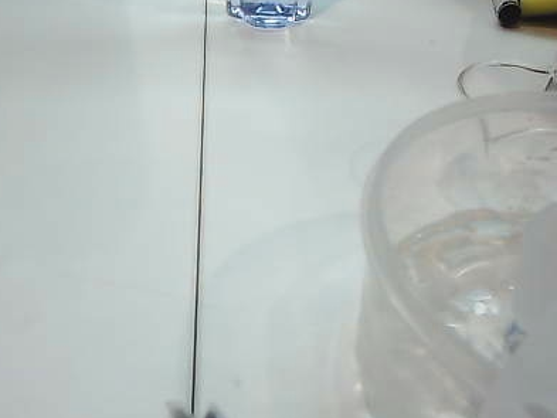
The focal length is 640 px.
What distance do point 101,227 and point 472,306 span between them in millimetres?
159

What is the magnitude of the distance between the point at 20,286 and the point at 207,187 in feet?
0.316

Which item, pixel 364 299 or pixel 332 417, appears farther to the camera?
pixel 364 299

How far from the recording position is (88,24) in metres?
0.434

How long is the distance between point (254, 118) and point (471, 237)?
5.71 inches

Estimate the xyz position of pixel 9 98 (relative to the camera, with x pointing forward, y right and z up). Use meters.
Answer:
(0.360, -0.153, 0.063)

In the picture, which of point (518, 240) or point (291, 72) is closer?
point (518, 240)

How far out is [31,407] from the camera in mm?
220

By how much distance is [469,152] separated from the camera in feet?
1.116

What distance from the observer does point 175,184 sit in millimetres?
312

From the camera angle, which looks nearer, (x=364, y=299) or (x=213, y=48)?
(x=364, y=299)

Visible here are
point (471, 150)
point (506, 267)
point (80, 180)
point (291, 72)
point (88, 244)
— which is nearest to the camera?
point (506, 267)

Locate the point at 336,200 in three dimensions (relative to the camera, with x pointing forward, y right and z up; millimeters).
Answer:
(310, 28, 4)

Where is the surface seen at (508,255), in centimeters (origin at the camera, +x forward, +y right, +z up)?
(26.1, 9.1, -1.8)

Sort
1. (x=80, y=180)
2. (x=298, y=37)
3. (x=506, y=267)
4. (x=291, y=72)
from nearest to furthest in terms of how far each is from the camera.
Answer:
1. (x=506, y=267)
2. (x=80, y=180)
3. (x=291, y=72)
4. (x=298, y=37)

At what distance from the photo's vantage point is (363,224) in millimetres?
290

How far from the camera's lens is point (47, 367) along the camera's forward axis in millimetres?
232

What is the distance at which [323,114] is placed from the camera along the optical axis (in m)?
0.366

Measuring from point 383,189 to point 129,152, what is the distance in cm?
13.0

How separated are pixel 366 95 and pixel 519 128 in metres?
0.088

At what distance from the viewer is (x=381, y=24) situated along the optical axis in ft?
1.499

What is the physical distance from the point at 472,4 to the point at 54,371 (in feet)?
1.330

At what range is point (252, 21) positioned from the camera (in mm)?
445
